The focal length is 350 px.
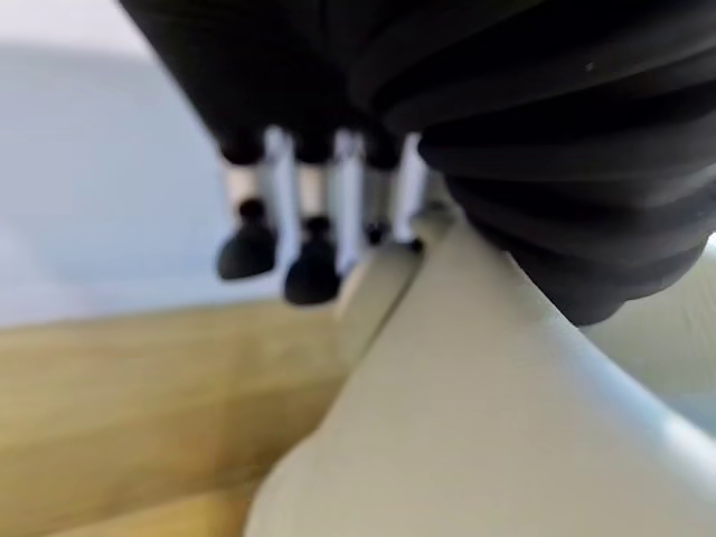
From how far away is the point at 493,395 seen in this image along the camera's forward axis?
0.248 feet

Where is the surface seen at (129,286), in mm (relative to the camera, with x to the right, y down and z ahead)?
(-168, -1, 249)

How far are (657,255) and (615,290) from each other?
11mm

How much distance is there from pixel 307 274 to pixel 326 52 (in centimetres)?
5.9

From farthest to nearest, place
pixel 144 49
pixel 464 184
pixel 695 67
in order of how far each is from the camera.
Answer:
pixel 144 49 → pixel 464 184 → pixel 695 67

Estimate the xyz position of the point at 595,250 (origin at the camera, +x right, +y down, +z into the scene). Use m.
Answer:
(0.044, -0.007, 0.068)

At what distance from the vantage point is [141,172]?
0.211 meters

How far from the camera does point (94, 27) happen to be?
16.6cm

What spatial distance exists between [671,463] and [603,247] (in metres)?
0.041

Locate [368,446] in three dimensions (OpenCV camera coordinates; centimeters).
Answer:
(0.1, 4.9, 10.8)

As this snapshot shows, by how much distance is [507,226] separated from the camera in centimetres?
7.5

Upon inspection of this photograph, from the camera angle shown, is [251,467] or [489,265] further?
[251,467]

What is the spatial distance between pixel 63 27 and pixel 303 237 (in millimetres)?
172

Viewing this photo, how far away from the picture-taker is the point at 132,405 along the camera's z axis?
20.0cm

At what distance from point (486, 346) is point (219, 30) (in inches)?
3.43

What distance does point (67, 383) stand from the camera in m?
0.198

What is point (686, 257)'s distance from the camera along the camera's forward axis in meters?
0.070

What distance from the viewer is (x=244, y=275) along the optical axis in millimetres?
106

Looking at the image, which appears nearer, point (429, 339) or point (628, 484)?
point (628, 484)

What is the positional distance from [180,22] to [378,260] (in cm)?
6.9

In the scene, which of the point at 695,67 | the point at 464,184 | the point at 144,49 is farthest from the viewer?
the point at 144,49

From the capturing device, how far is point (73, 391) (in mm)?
197

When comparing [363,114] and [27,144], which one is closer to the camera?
[363,114]
